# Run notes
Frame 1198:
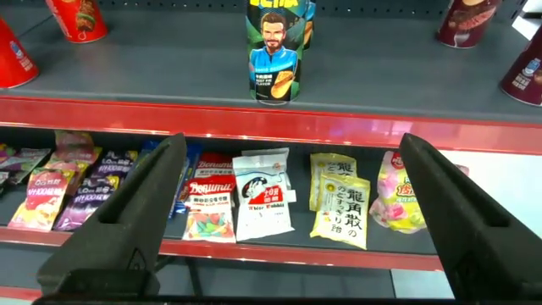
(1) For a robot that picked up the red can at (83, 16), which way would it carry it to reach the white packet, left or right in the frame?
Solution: Right.
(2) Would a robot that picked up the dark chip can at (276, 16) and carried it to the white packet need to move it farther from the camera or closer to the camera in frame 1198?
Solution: Farther.
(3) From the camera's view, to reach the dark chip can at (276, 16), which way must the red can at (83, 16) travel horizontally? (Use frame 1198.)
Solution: Right.
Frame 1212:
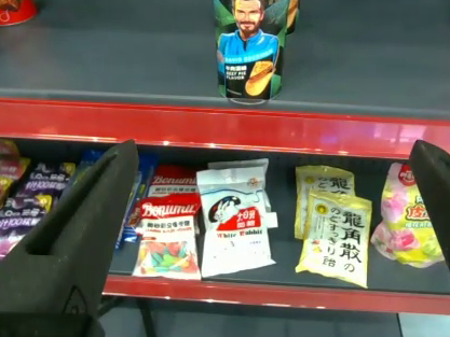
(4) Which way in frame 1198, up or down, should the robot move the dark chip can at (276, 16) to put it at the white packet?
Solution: Down.
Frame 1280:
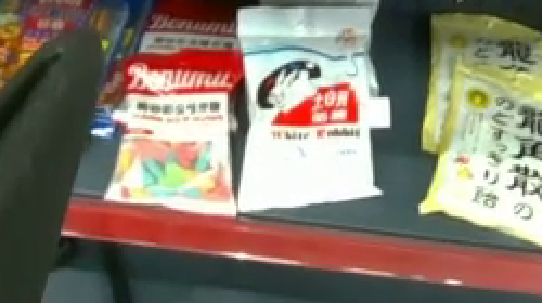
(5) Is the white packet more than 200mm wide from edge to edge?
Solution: No.
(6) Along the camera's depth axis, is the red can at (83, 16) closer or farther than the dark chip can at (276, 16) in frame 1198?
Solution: Farther.
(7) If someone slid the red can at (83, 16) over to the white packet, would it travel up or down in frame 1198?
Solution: Down.
